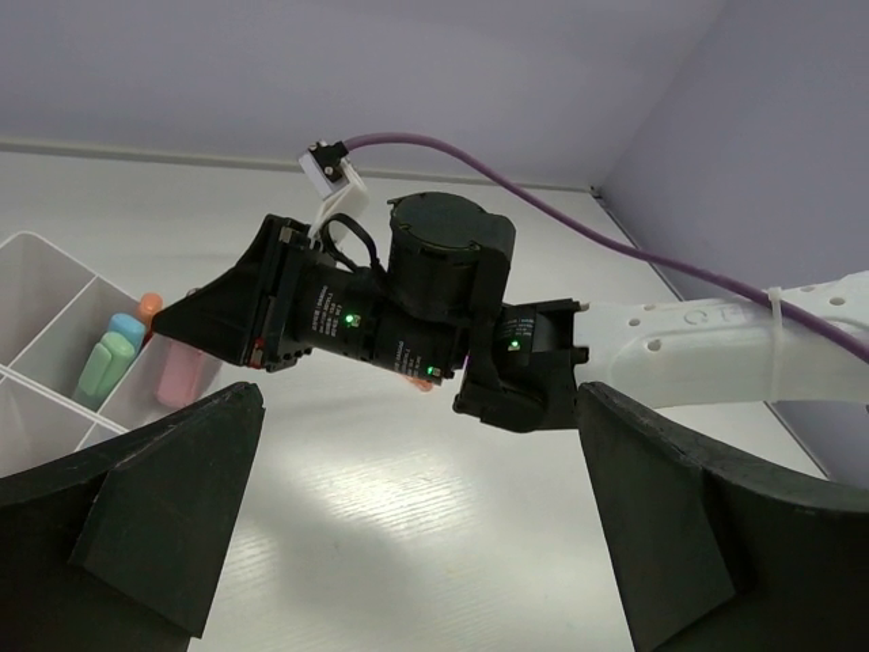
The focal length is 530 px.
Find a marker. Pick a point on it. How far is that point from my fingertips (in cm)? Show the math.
Where the fingertips would meet: pixel (417, 391), depth ≈ 14.9 cm
Marker: pixel (113, 353), depth ≈ 34.1 cm
Ahead = object depth - fingertip depth = 34.1 - 14.9 = 19.2 cm
Right of the fingertips ≈ -20.5 cm
Down from the fingertips ≈ -0.3 cm
Distance = √(ahead² + right² + down²) = √(19.2² + (-20.5)² + (-0.3)²) = 28.1 cm
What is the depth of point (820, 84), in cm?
73.5
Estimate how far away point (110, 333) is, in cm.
34.8
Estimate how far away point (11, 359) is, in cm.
36.7
